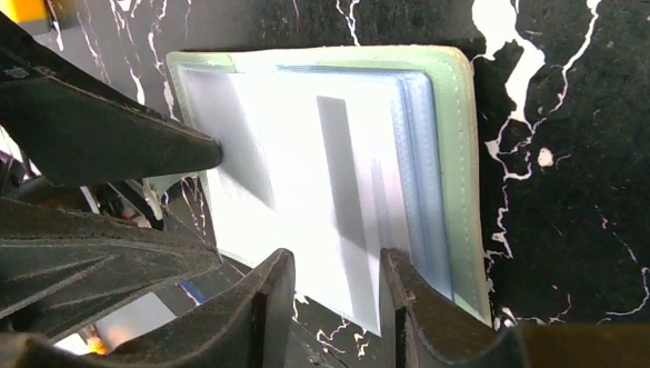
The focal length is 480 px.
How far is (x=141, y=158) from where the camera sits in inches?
8.35

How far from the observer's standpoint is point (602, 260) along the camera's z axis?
11.2cm

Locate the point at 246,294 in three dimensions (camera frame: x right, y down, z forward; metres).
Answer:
(-0.017, 0.024, 0.104)

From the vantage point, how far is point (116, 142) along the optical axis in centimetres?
20.5

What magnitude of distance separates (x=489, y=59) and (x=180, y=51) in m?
0.147

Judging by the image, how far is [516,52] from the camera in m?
0.109

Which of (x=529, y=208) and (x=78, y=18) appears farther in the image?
(x=78, y=18)

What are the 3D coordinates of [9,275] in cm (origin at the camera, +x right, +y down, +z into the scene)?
(-10.2, 3.0, 16.2)

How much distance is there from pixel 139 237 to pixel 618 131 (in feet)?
0.473

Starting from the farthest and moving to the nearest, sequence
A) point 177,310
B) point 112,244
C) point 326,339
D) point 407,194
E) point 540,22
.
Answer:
point 177,310
point 326,339
point 112,244
point 407,194
point 540,22

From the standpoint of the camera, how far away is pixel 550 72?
0.342 ft

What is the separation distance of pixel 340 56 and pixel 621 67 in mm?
76

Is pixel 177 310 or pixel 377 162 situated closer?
pixel 377 162

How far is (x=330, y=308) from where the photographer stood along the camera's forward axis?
0.197m

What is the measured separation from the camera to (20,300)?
0.525 feet

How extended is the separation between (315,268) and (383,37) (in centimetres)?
9.7

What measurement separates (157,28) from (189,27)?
0.100ft

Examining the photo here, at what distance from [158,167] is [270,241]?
0.059 metres

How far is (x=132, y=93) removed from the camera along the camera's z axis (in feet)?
0.918

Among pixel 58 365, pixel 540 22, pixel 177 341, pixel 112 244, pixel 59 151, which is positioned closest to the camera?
pixel 58 365

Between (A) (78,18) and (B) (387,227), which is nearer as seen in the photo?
(B) (387,227)

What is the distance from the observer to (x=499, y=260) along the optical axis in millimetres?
136

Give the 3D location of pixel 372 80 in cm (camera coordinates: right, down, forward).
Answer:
(1.3, -2.7, 12.8)
